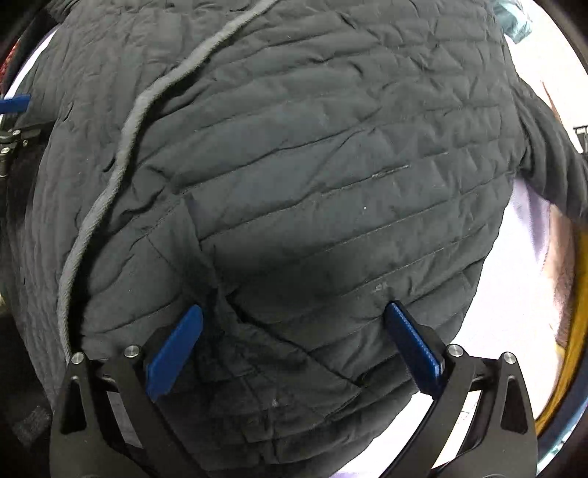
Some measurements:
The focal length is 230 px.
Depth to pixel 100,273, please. about 9.7 centimeters
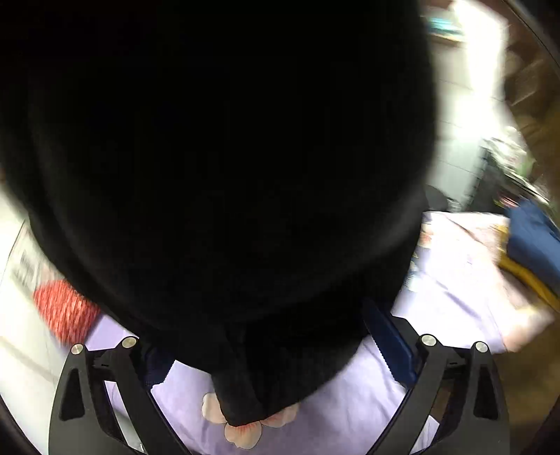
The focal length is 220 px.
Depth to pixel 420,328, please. about 33.1 centimeters
